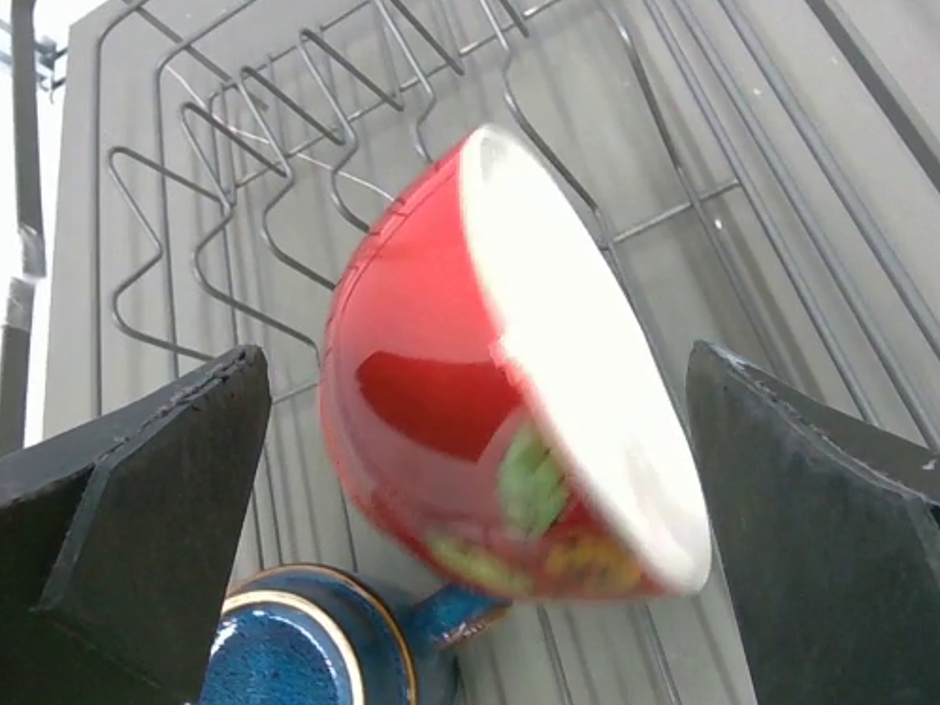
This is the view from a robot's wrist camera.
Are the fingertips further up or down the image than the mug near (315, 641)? The fingertips are further up in the image.
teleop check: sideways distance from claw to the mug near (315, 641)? It comes to 3.7 centimetres to the left.
